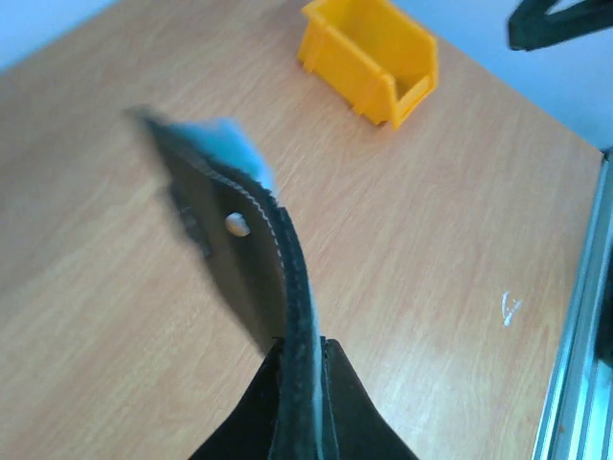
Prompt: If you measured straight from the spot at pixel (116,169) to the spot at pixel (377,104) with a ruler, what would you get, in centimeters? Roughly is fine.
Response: 32 centimeters

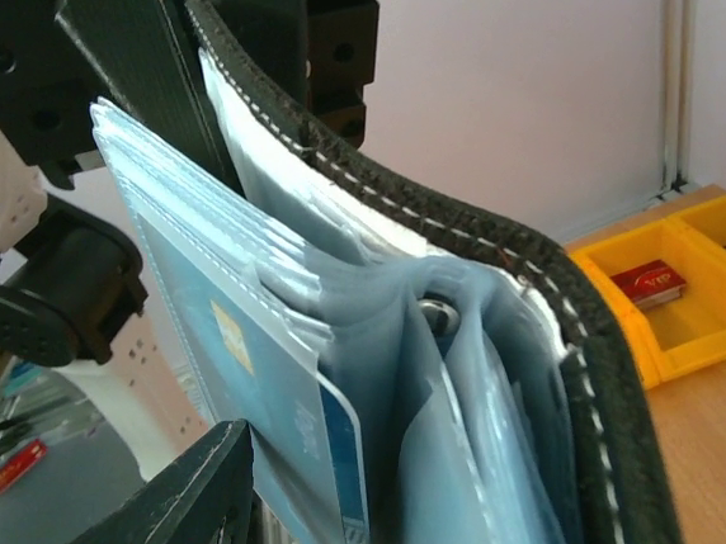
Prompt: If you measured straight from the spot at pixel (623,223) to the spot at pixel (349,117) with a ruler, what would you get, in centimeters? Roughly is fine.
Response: 72 centimeters

